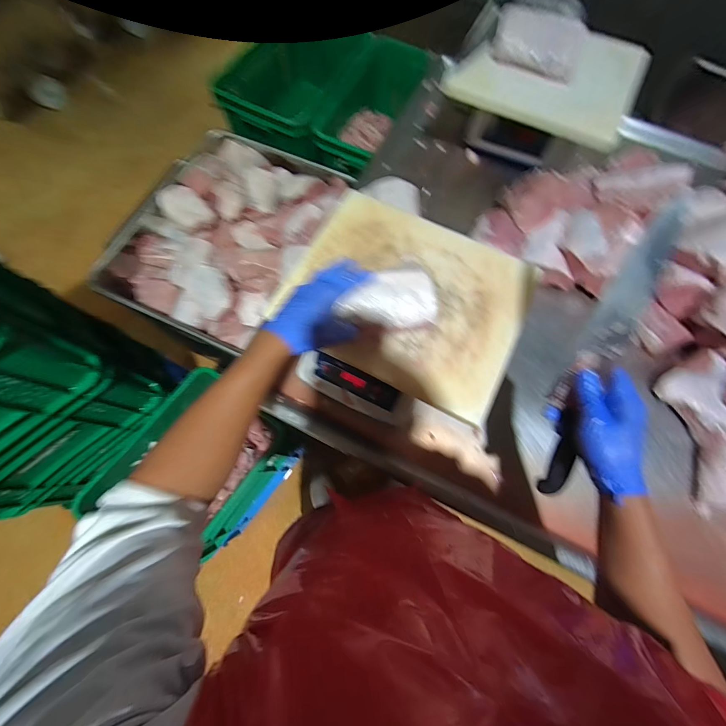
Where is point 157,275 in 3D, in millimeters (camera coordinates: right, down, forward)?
(-622, -264, 974)

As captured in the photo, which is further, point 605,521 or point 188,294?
point 188,294

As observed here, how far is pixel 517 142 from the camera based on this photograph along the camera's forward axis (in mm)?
844

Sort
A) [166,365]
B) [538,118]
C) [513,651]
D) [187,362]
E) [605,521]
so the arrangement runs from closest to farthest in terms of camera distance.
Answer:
1. [513,651]
2. [605,521]
3. [538,118]
4. [166,365]
5. [187,362]

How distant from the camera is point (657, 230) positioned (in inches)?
26.19

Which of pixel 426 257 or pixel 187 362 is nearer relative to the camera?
pixel 426 257

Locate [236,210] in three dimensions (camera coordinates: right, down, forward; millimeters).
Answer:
(-408, -493, 1041)

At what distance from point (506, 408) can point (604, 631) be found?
48.0cm

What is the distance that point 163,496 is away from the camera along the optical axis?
0.28m

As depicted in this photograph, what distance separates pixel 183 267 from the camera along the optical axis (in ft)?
3.22

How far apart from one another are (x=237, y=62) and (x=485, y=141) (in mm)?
973

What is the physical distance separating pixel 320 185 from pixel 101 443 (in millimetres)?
1045

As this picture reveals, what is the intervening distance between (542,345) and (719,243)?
327 millimetres

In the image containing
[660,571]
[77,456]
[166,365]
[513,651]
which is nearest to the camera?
[513,651]

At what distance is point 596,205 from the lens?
2.410ft

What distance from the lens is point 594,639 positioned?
19.0cm

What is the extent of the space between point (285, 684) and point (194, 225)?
114.5 centimetres

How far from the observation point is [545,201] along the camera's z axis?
27.79 inches

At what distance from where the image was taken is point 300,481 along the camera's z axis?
138.5cm

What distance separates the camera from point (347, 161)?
109.1 cm

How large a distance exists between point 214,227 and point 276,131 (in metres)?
0.39

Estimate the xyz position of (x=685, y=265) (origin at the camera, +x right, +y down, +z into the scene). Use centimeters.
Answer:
(62.1, -18.7, 63.1)

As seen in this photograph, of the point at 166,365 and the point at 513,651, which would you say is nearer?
the point at 513,651
